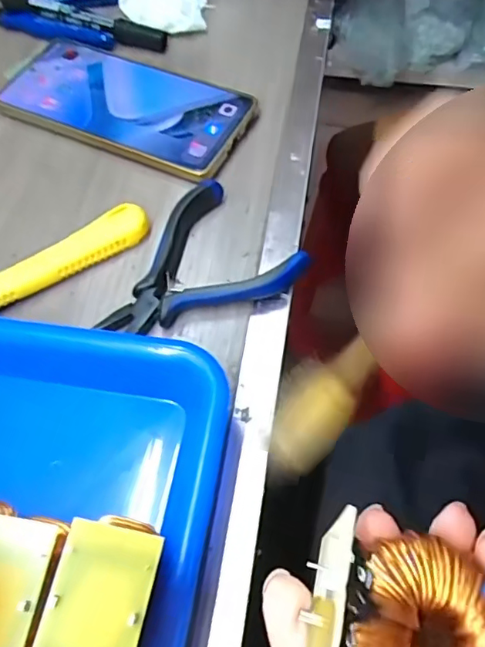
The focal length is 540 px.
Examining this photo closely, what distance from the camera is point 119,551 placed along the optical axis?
6.86 inches

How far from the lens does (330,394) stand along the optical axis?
0.168 meters

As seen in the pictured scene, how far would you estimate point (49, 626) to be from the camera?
0.163 metres

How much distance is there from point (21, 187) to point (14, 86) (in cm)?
7.7

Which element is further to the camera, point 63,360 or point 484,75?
point 484,75

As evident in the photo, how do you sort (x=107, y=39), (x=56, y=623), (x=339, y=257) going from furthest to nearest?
(x=339, y=257) > (x=107, y=39) > (x=56, y=623)

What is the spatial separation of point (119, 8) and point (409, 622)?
0.451 m

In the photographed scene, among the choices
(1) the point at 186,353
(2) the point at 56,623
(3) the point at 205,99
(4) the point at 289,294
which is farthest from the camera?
(3) the point at 205,99

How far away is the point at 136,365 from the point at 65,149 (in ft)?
0.598

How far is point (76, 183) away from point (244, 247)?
121 millimetres

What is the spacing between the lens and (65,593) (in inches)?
6.61

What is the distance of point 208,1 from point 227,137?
157mm

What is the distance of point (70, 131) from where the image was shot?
35.4 cm

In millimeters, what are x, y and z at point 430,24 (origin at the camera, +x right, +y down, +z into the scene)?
(415, -658, 1220)

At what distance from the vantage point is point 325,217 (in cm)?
73.8

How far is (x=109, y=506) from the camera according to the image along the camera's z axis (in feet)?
0.811

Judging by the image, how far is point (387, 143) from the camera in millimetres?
156

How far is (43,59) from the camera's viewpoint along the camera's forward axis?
0.390m

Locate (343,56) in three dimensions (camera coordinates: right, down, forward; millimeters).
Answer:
(242, -635, 1321)

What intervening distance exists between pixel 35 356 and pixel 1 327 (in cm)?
2.0

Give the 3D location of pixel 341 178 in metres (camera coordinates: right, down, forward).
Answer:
(0.128, -0.185, 0.701)

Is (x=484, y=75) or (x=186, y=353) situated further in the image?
(x=484, y=75)

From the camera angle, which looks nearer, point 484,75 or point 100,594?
point 100,594
